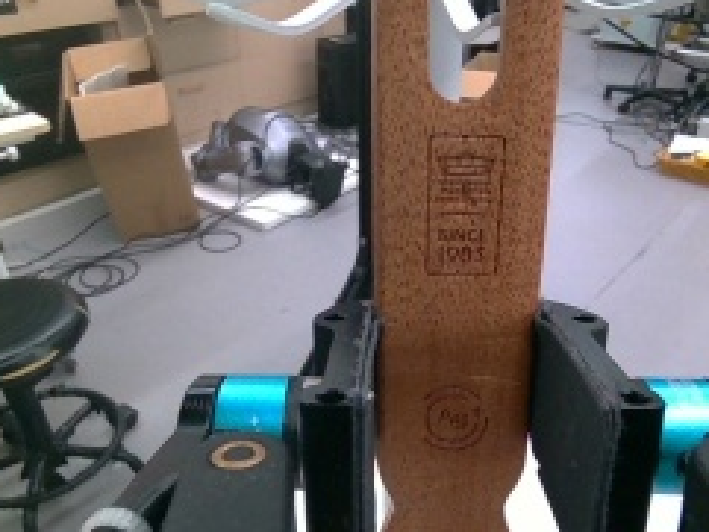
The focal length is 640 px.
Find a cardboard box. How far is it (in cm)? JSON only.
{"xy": [125, 124], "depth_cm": 190.6}
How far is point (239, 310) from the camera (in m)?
1.90
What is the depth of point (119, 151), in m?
2.01
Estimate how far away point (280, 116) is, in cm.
247.9
